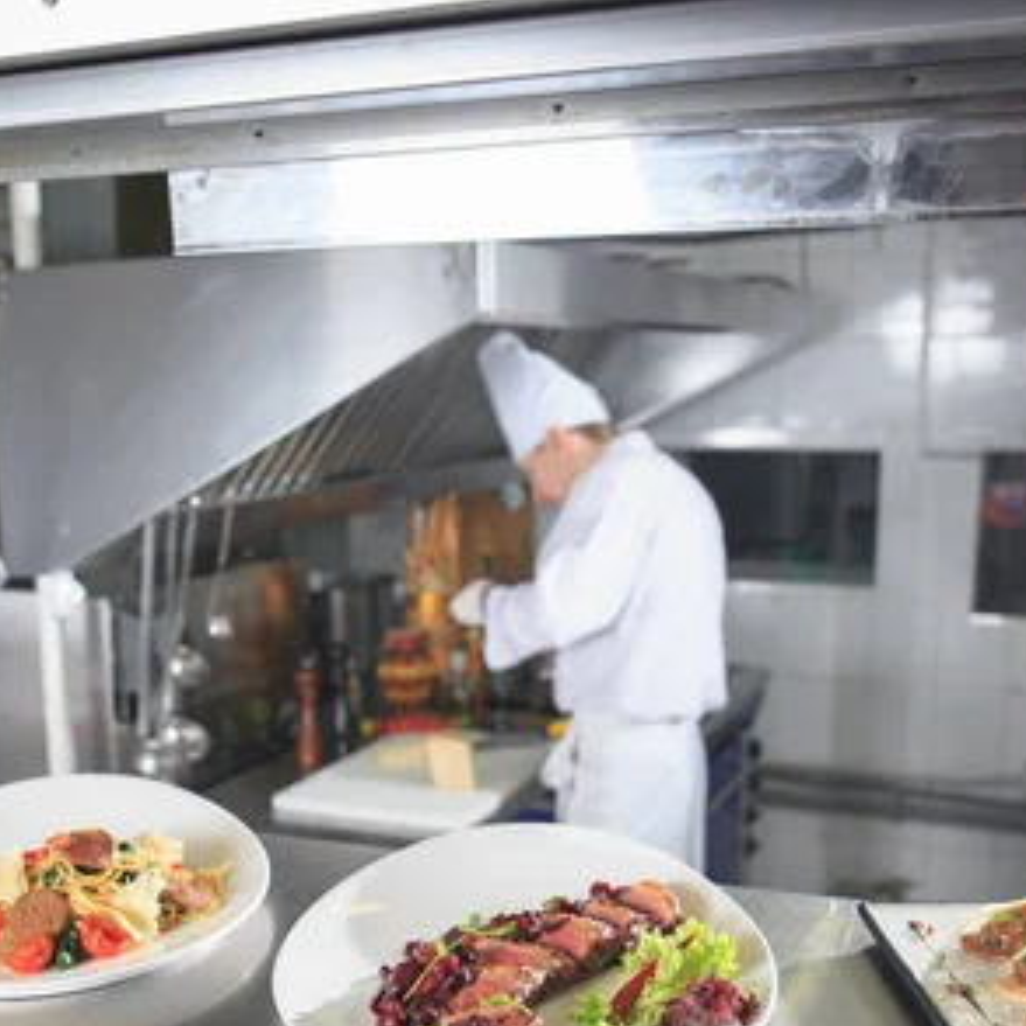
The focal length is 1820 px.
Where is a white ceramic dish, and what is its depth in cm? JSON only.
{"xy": [484, 887], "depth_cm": 131.0}
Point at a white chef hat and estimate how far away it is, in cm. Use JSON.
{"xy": [534, 393], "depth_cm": 258.2}
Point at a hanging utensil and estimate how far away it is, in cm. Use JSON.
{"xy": [183, 653], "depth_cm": 249.5}
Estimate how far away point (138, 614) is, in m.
2.453
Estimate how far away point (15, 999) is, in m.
1.222
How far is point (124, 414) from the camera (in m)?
2.175
